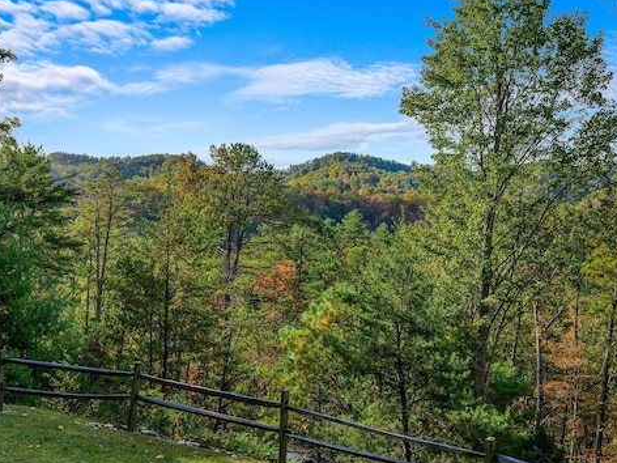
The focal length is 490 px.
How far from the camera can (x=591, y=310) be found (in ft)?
62.9

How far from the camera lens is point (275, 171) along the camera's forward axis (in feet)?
80.1

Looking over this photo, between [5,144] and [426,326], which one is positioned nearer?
[426,326]

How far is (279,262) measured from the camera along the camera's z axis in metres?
30.5

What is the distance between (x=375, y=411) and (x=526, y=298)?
16.6 feet

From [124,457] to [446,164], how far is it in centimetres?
1049

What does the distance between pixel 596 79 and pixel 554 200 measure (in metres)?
3.05

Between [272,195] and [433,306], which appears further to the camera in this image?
[272,195]

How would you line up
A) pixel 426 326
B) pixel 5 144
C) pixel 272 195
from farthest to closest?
pixel 272 195 → pixel 5 144 → pixel 426 326

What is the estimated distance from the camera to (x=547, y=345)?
941 inches

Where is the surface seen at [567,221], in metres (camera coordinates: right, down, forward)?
(6.40, -0.25, 12.85)

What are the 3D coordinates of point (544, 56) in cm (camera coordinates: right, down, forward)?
(577, -430, 1261)

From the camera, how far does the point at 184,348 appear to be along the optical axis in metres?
14.8

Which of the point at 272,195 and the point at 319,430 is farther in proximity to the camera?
the point at 272,195

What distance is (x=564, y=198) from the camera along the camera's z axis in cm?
1306

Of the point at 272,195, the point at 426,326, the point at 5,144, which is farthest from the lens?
the point at 272,195

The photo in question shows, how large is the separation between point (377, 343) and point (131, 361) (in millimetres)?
7657

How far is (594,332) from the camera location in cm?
2306

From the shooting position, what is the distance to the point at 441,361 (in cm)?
1178

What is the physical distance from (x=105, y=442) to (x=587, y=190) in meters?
12.2

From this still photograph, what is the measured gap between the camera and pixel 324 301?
14812 millimetres

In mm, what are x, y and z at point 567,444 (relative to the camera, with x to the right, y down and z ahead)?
(12253, 10092, 24794)

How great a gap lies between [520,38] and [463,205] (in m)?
4.29
